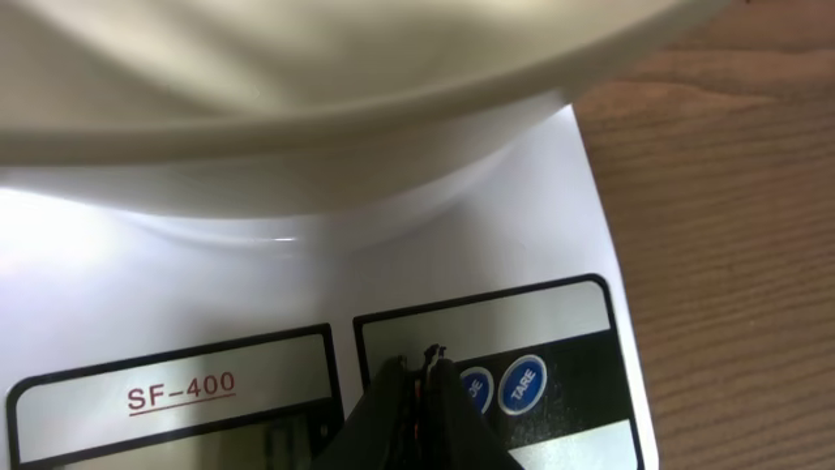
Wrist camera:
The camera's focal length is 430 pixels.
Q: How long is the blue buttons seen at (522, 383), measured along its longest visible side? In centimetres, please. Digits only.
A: 1.6
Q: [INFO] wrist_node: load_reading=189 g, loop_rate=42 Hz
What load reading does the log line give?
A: The log line gives a load reading of 189 g.
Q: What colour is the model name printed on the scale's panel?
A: The model name is printed in red.
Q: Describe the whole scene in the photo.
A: A white digital scale sits on a brown surface with a wood grain, and a pale, rounded object fills the top of the view. The scale's front panel has red lettering, a display and blue oval buttons. Dark gripper parts reach in from the bottom edge and cover some of the panel.
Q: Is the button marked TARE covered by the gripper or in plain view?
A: The TARE button is in plain view.
